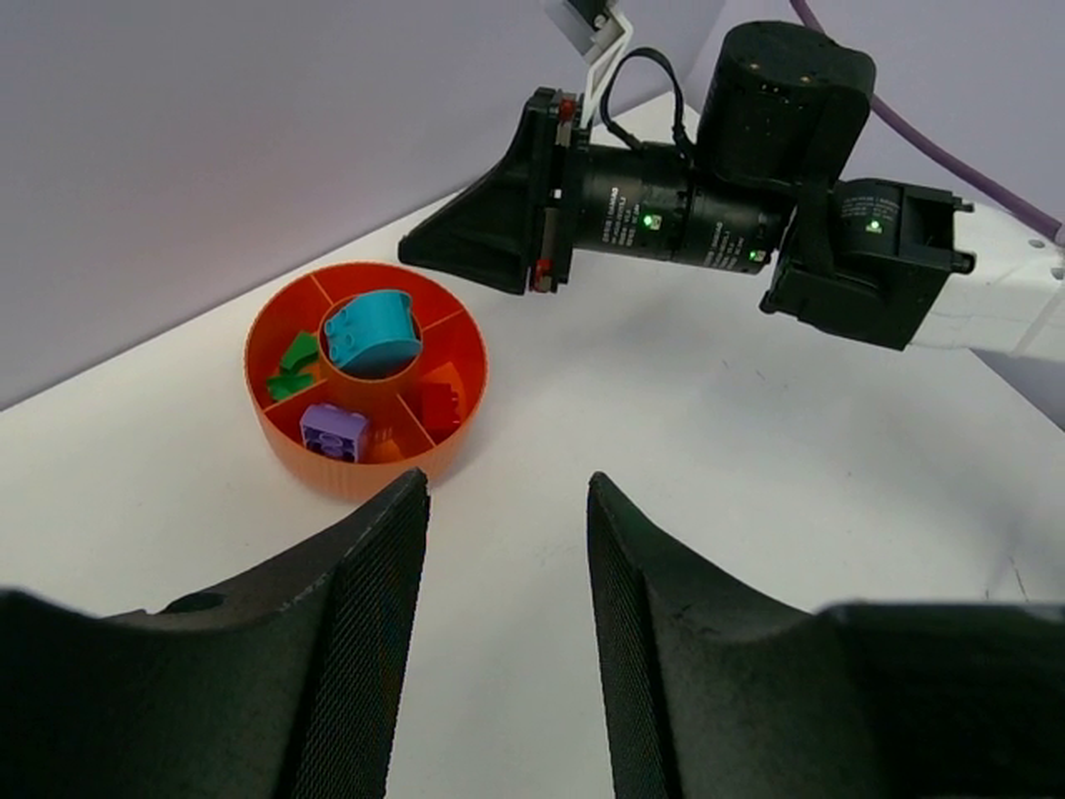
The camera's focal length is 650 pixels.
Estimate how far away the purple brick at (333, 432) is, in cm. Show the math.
Actual span ≈ 3.4 cm
Opposite edges: (300, 421), (362, 442)
Span in the image = √((362 - 300)² + (442 - 421)²) = 65 px
Depth = focal length × actual span / span in the image = 650 × 3.4 / 65 = 34.0 cm
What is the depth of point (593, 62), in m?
0.31
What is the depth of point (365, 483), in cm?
41.1
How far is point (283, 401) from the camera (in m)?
0.38
